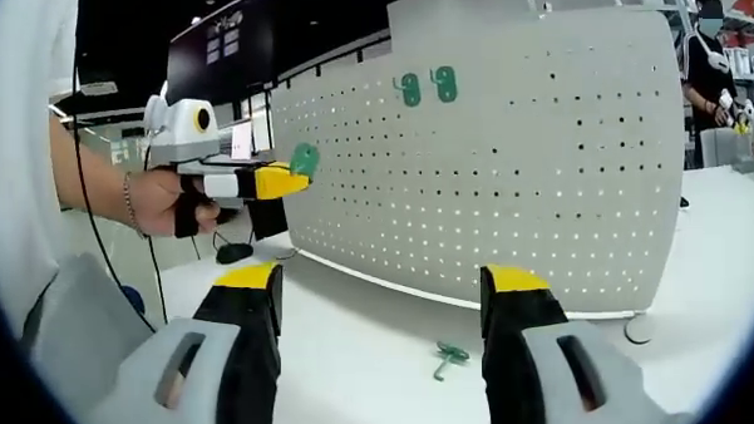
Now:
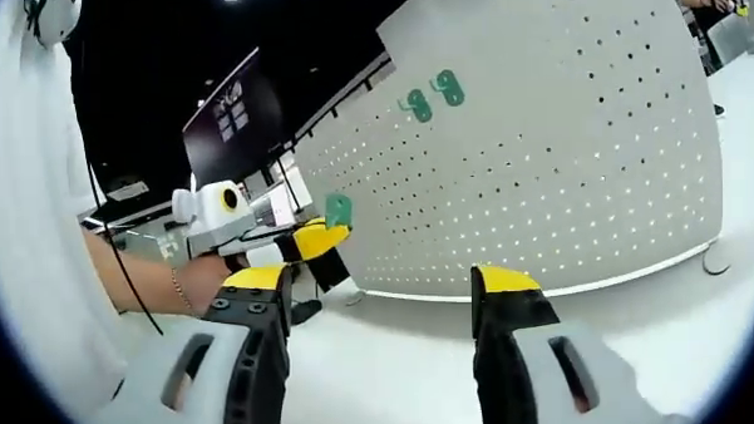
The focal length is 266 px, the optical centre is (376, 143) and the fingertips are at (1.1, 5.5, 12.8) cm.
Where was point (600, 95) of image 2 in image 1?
[581, 143]
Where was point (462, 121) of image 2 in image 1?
[447, 117]
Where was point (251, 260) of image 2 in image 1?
[207, 185]
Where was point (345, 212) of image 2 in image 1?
[310, 164]
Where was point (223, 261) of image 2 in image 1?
[179, 179]
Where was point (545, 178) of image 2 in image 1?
[503, 197]
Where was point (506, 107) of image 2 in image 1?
[491, 120]
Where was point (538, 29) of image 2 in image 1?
[546, 63]
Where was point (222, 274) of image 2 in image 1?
[173, 193]
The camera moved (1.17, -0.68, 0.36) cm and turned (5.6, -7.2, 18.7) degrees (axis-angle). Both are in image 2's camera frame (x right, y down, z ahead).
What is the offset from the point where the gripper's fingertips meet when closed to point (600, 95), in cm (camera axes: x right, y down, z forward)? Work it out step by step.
Match in image 1: (581, 143)
Lens distortion: too large to triangulate
Estimated depth ≈ 19.2 cm
Right of the camera ≈ 22.3 cm
Down from the camera ≈ -4.8 cm
Offset = (right, down, depth) - fingertips = (22.3, -4.8, 19.2) - (1.1, 5.5, 12.8) = (21.2, -10.3, 6.4) cm
Would closing now pinch that exact spot? no
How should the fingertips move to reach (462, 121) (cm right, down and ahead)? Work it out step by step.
Match in image 1: (447, 117)
Lens distortion: too large to triangulate
Estimated depth ≈ 30.9 cm
Right of the camera ≈ 10.3 cm
Down from the camera ≈ -2.8 cm
Offset = (right, down, depth) - fingertips = (10.3, -2.8, 30.9) - (1.1, 5.5, 12.8) = (9.2, -8.3, 18.1) cm
Would closing now pinch that exact spot? no
